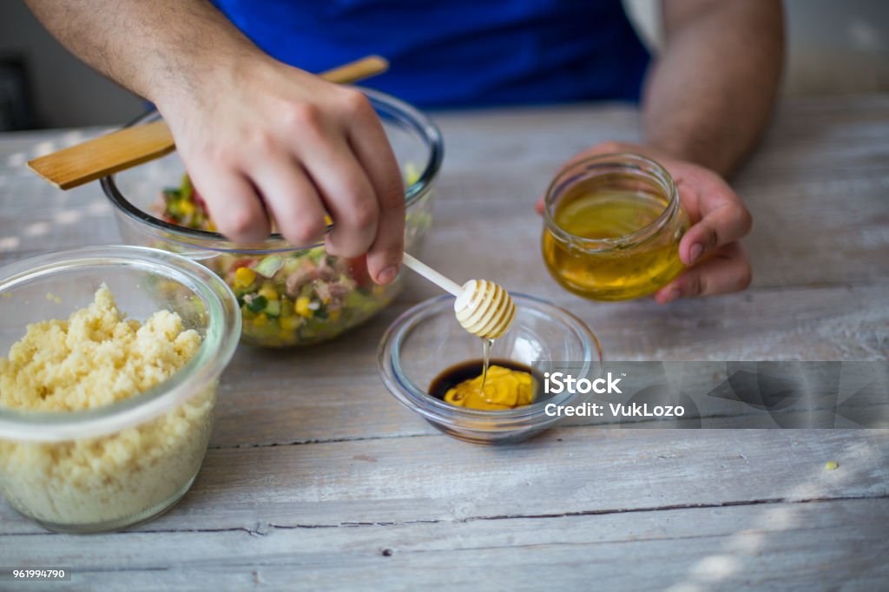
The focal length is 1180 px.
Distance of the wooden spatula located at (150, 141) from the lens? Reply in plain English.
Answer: Its depth is about 78.8 cm.
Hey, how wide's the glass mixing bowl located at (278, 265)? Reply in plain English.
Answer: I'd say 19.8 cm.
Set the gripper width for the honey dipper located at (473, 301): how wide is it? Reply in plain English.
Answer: Roughly 3.1 cm.
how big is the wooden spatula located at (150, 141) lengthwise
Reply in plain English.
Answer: My estimate is 23.8 cm.
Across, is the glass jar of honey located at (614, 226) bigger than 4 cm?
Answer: Yes.
